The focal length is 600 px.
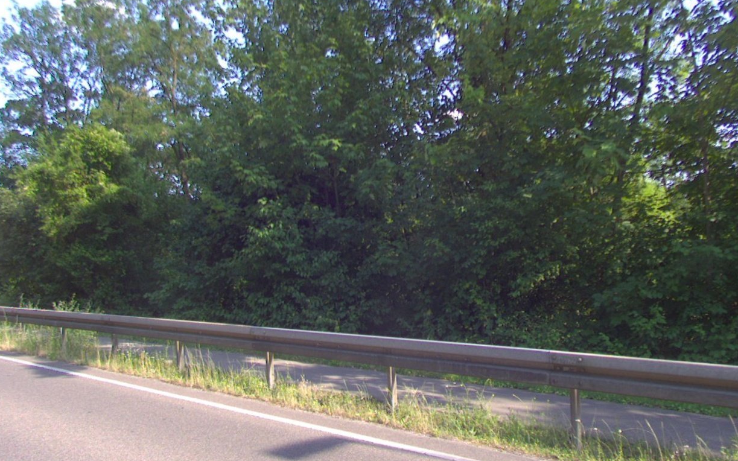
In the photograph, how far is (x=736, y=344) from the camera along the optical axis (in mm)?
7482

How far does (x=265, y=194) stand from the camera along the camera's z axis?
493 inches

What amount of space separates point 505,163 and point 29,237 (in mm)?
17009

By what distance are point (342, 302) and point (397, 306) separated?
116 cm

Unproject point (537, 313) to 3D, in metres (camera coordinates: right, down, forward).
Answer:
(2.86, 1.40, 10.46)

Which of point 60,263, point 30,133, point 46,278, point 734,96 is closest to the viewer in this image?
point 734,96

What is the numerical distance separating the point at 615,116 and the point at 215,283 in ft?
28.9

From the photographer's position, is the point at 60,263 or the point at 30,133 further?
the point at 30,133

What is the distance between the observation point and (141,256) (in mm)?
18944

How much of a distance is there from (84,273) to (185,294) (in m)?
4.65

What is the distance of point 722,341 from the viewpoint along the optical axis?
766cm

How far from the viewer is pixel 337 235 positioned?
1172 centimetres

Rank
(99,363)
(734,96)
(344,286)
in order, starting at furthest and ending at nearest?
(344,286), (99,363), (734,96)

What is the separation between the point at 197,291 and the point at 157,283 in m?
4.86

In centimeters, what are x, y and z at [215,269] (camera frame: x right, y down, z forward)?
(-356, 87, 1370)

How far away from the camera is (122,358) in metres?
9.90

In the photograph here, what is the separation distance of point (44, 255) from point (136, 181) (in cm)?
407

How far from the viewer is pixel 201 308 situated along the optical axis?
1436 centimetres

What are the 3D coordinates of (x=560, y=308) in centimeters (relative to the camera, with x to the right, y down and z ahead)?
(367, 148, 1178)

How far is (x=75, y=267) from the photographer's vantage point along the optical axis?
17.9m

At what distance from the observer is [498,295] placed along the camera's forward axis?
963 centimetres

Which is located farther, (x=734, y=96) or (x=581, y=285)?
(x=581, y=285)

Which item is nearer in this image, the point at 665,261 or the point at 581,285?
the point at 665,261
